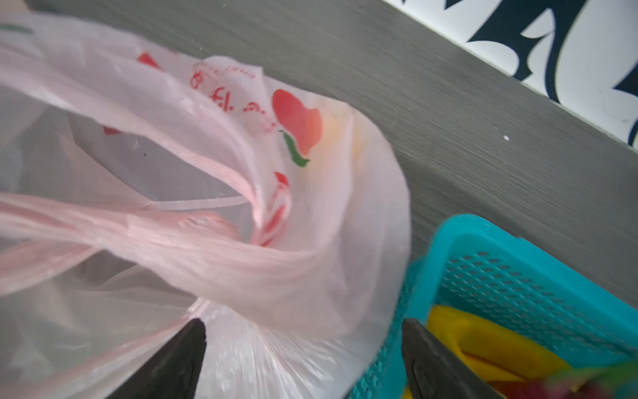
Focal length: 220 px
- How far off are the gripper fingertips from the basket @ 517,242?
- 183 millimetres.
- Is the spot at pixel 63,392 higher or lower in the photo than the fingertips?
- Lower.
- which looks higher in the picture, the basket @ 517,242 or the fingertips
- The basket @ 517,242.
